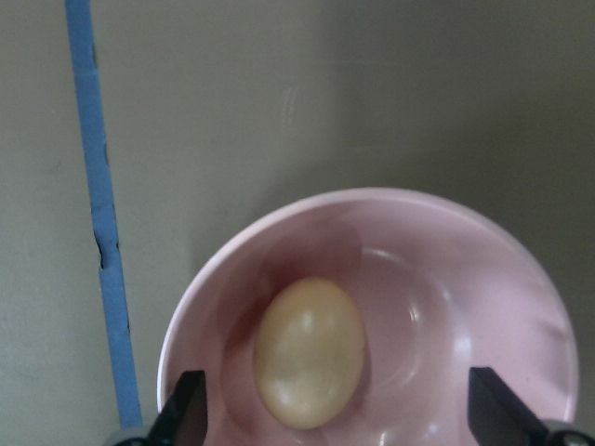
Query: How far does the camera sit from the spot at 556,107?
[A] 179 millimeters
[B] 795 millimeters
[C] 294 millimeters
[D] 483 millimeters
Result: [A]
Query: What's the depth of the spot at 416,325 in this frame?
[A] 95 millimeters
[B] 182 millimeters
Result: [B]
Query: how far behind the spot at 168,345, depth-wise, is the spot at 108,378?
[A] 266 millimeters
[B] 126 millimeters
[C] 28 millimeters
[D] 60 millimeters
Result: [D]
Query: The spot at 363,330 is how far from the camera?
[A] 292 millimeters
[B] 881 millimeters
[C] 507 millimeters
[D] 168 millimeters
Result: [D]
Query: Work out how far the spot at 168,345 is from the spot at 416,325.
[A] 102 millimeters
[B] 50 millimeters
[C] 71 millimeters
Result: [A]
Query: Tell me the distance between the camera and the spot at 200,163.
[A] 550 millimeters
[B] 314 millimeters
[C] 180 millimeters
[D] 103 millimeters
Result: [C]
